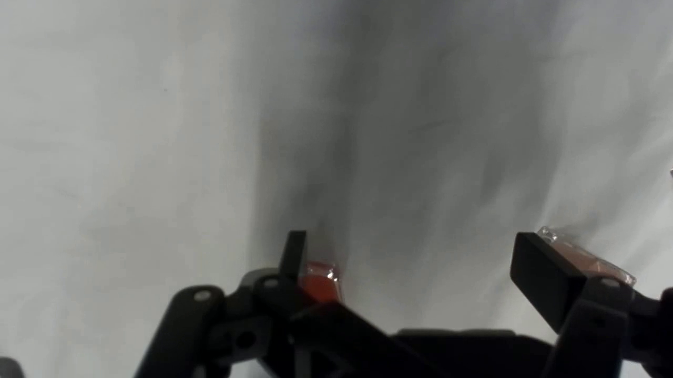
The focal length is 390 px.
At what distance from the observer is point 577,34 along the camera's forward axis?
0.194 metres

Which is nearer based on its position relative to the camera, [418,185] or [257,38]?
[257,38]

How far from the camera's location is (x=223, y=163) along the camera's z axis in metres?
0.199

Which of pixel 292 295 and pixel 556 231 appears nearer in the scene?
pixel 292 295

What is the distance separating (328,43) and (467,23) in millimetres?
69

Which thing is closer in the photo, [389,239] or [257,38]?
[257,38]

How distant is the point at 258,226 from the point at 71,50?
4.77 inches

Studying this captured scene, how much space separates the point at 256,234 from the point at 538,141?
160mm

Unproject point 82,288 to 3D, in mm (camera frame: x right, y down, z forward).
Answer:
(-139, 53, 210)

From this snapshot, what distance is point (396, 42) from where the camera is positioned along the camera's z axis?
18.9 centimetres

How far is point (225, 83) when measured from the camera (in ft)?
0.619

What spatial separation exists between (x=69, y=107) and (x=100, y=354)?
13.8cm

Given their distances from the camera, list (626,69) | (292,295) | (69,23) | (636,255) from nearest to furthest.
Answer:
1. (292,295)
2. (69,23)
3. (626,69)
4. (636,255)

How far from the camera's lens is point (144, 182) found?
7.81 inches

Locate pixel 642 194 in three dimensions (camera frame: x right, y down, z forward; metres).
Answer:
(0.172, 0.002, 0.218)

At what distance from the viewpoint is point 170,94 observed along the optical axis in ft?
0.618

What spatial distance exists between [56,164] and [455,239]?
212 millimetres

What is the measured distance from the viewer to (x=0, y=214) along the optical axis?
197 millimetres

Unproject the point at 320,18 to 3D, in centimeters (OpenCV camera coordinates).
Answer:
(-0.9, -8.3, 18.4)

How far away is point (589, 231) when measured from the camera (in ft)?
0.729

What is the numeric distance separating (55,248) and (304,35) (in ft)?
0.559

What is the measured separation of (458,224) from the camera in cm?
21.6

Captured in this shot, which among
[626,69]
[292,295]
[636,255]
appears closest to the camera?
[292,295]
